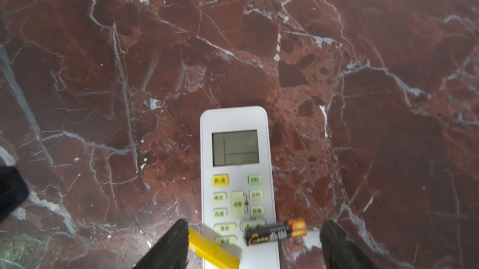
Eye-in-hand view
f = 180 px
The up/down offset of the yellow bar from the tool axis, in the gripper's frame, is 4 cm down.
